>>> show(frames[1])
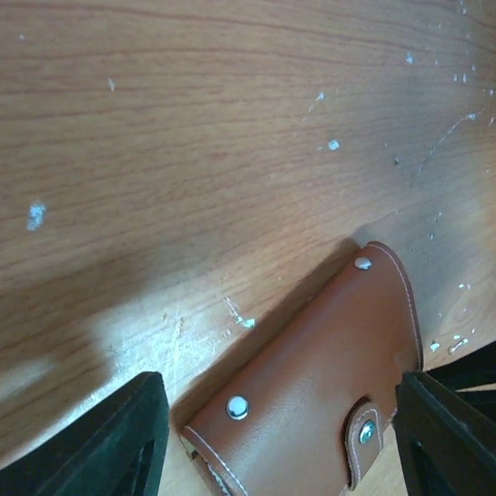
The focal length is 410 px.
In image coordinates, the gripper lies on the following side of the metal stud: left.
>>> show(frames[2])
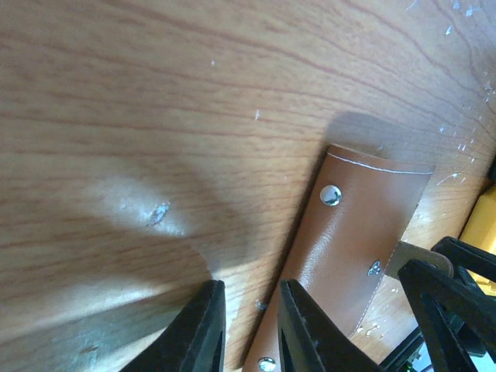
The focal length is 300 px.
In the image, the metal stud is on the right.
